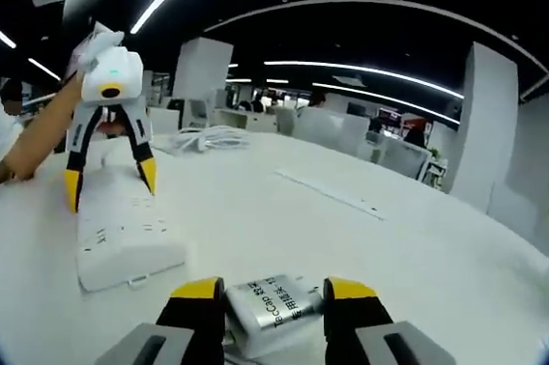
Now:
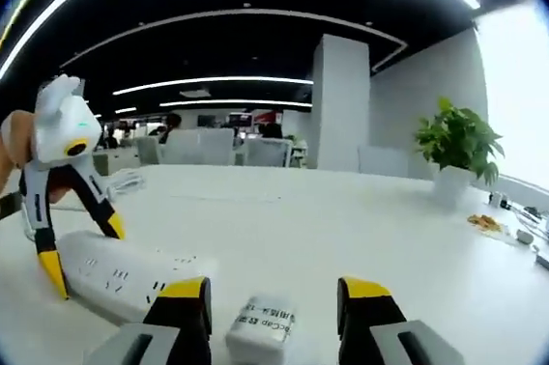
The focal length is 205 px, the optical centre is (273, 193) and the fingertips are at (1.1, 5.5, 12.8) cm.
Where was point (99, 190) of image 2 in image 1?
[142, 134]
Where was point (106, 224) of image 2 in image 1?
[139, 166]
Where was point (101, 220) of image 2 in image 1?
[137, 161]
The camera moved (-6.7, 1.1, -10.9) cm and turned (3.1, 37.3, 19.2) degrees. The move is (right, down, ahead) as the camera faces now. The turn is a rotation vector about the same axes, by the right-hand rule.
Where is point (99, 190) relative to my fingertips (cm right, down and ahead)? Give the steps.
Same point in image 1: (142, 134)
Lens distortion: noticeable, but triangulation still works here
Corrected for the turn = (142, 134) rotated by (-3.1, -37.3, -19.2) degrees = (-326, 227)
Disparity in x = -326 - 99 = -425 px
Pixels from centre = -326 - 273 = -599 px
Depth = (focal length * move right - pixels from centre * move ahead) / disparity = (205 * (-6.7) - (-599) * (-10.9)) / (-425) = (-1373.5 - 6529.1) / (-425) = -7902.6 / (-425) = 18.6 cm
Right of the camera ≈ -21.8 cm
Down from the camera ≈ -0.3 cm
Offset = (right, down, depth) - fingertips = (-21.8, -0.3, 18.6) - (1.1, 5.5, 12.8) = (-22.9, -5.8, 5.8) cm
Is that point where the fingertips would close? no
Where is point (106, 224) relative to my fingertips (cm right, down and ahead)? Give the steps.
Same point in image 1: (139, 166)
Lens distortion: noticeable, but triangulation still works here
Corrected for the turn = (139, 166) rotated by (-3.1, -37.3, -19.2) degrees = (-305, 306)
Disparity in x = -305 - 106 = -411 px
Pixels from centre = -305 - 273 = -578 px
Depth = (focal length * move right - pixels from centre * move ahead) / disparity = (205 * (-6.7) - (-578) * (-10.9)) / (-411) = (-1373.5 - 6300.2) / (-411) = -7673.7 / (-411) = 18.7 cm
Right of the camera ≈ -20.5 cm
Down from the camera ≈ 3.9 cm
Offset = (right, down, depth) - fingertips = (-20.5, 3.9, 18.7) - (1.1, 5.5, 12.8) = (-21.6, -1.6, 5.9) cm
Is that point where the fingertips would close? no
